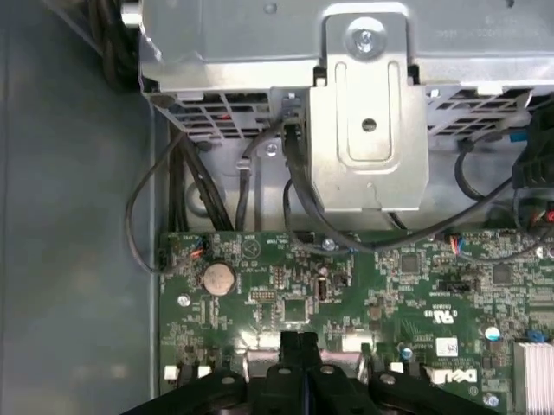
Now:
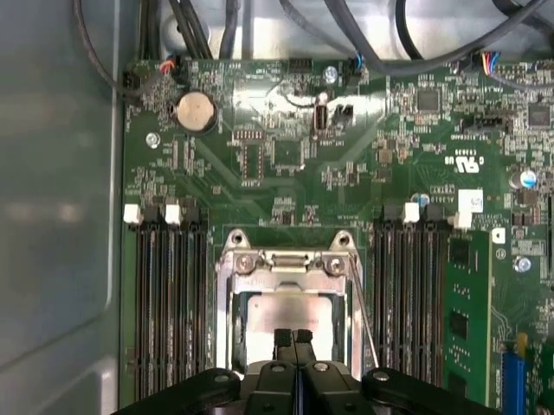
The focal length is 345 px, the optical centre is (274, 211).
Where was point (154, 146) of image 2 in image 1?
[185, 305]
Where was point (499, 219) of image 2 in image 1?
[471, 361]
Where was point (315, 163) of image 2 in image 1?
[318, 318]
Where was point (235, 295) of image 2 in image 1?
out of view
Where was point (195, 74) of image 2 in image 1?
[217, 244]
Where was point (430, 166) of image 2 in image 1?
[413, 318]
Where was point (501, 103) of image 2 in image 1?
[470, 265]
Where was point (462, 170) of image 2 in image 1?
[439, 322]
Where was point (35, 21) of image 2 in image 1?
[104, 266]
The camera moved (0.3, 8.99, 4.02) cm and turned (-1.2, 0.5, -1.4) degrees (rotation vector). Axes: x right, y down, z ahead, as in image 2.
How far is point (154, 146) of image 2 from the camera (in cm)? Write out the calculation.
In image 1: (185, 305)
Lens distortion: small
Without the rotation = (185, 305) rotated by (1.2, -0.5, 1.4) degrees = (180, 295)
Disparity in y = 295 - 146 = 149 px
Pixels from centre = 295 - 211 = 84 px
Depth = (focal length × move down - pixels from centre × move ahead) / disparity = (345 × 8.99 - 84 × 4.02) / 149 = (3101.55 - 337.68) / 149 = 2763.87 / 149 = 18.5 cm
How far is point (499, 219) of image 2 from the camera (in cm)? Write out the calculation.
In image 1: (471, 361)
Lens distortion: small
Without the rotation = (471, 361) rotated by (1.2, -0.5, 1.4) degrees = (462, 356)
Disparity in y = 356 - 219 = 137 px
Pixels from centre = 356 - 211 = 145 px
Depth = (focal length × move down - pixels from centre × move ahead) / disparity = (345 × 8.99 - 145 × 4.02) / 137 = (3101.55 - 582.9) / 137 = 2518.65 / 137 = 18.4 cm
